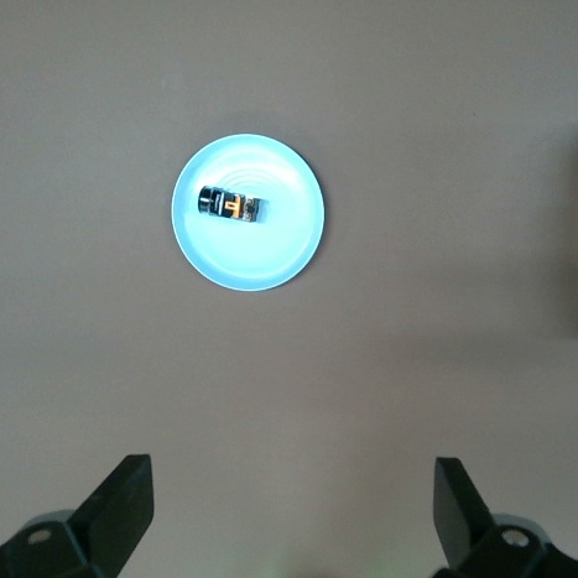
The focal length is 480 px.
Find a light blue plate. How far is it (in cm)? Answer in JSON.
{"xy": [246, 256], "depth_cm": 59.4}
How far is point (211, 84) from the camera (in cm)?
56.3
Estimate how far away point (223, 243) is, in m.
0.592
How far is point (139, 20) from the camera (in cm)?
55.5
